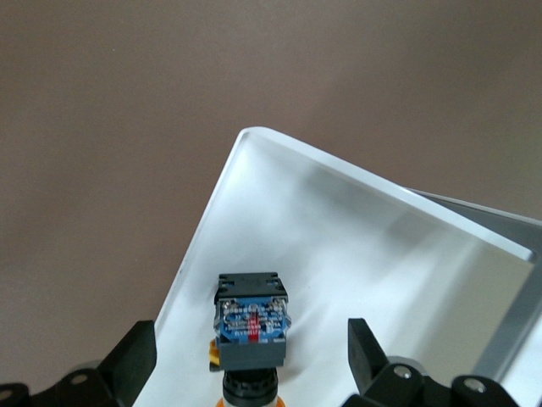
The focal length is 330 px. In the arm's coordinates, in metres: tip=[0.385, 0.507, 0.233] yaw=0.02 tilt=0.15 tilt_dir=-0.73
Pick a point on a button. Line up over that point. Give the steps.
Button: pixel (251, 320)
Where the gripper would land: (251, 324)
Error right in the image: about 0.000 m
Error up in the image: about 0.009 m
Image right, in the arm's axes = (cos(yaw), sin(yaw)) = (cos(0.02), sin(0.02)) = (1.000, 0.020)
Image up, in the arm's axes = (-sin(yaw), cos(yaw)) = (-0.020, 1.000)
Move = error right * image right + error up * image up = 0.000 * (1.000, 0.020) + 0.009 * (-0.020, 1.000) = (0.000, 0.009) m
Target = tip + move = (0.385, 0.507) + (0.000, 0.009) = (0.385, 0.516) m
Distance to move = sqrt(0.000^2 + 0.009^2) = 0.009 m
Lined up already (within 0.02 m)? 0.009 < 0.02, so yes
